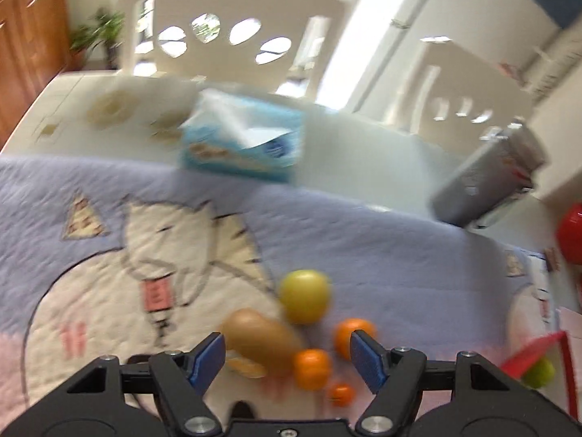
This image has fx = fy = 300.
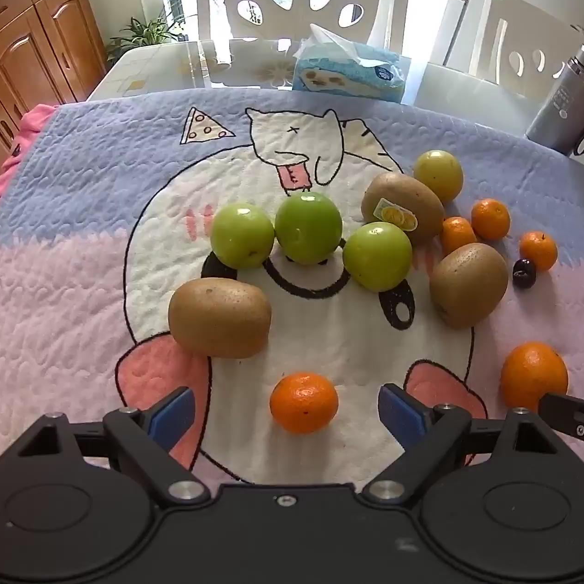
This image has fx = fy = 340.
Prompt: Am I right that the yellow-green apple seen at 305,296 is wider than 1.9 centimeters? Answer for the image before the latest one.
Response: Yep

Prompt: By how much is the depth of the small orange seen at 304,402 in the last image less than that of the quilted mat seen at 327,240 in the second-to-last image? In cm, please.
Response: 11.8 centimeters

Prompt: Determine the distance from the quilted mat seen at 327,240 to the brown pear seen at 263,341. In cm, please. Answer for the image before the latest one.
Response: Around 13.7 centimeters

